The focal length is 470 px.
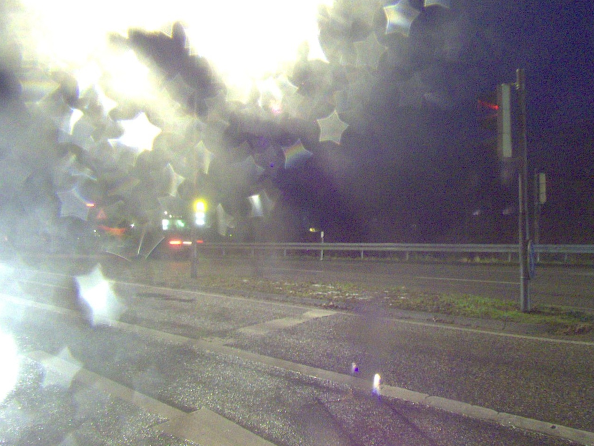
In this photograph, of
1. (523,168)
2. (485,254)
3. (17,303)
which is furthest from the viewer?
(485,254)

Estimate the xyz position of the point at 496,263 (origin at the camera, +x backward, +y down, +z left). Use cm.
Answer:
(-1847, 155, -782)

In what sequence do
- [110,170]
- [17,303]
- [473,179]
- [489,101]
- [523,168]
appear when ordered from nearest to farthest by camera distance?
[523,168] → [489,101] → [17,303] → [473,179] → [110,170]

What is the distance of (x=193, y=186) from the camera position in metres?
12.3

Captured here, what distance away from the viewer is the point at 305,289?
9923 millimetres

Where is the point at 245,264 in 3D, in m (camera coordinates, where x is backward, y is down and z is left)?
(-19.66, 1.68, 2.15)

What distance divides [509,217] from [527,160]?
19.8m

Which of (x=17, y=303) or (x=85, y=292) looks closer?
(x=17, y=303)

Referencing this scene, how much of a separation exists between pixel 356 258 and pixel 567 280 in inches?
458

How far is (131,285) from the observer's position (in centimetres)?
1188

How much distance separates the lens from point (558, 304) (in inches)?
291

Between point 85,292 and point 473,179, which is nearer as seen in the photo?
point 85,292

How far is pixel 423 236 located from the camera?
82.1 ft

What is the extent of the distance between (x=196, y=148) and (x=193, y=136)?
0.31 meters

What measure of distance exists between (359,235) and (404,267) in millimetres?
7408

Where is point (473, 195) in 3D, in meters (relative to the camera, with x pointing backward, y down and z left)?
(-22.81, -1.31, -8.53)

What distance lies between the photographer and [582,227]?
22.5m

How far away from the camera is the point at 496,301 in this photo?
781 centimetres

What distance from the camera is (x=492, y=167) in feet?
24.0

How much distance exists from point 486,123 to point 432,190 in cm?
6653

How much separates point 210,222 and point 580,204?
59240 millimetres

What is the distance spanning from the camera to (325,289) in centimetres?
979
